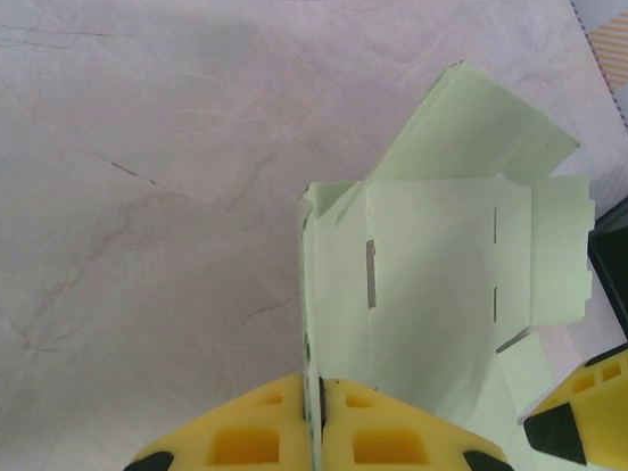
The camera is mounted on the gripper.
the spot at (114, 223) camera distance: 15.9 centimeters
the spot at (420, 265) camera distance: 14.8 centimeters
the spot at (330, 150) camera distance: 23.3 centimeters
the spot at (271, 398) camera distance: 8.0 centimeters
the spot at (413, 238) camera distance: 14.4 centimeters
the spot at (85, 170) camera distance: 15.9 centimeters
